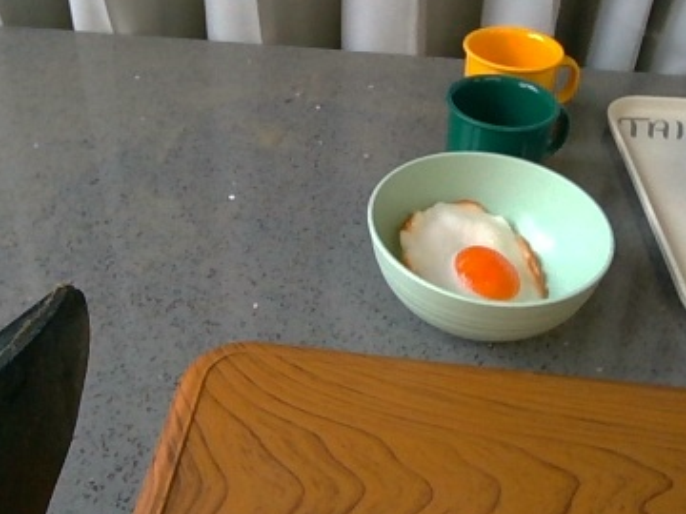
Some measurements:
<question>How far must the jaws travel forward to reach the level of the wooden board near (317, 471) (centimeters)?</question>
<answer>13.5 cm.</answer>
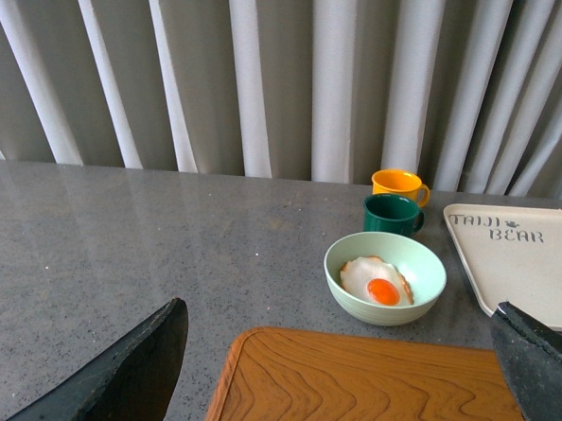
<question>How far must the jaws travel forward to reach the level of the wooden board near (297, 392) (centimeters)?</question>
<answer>13.2 cm.</answer>
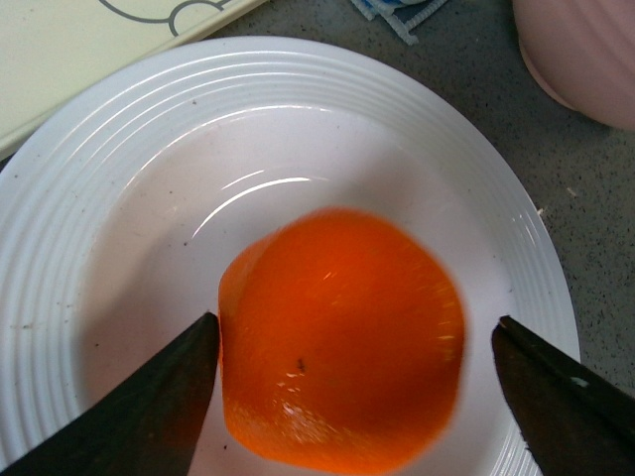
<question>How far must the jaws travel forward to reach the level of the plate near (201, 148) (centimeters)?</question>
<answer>6.1 cm.</answer>
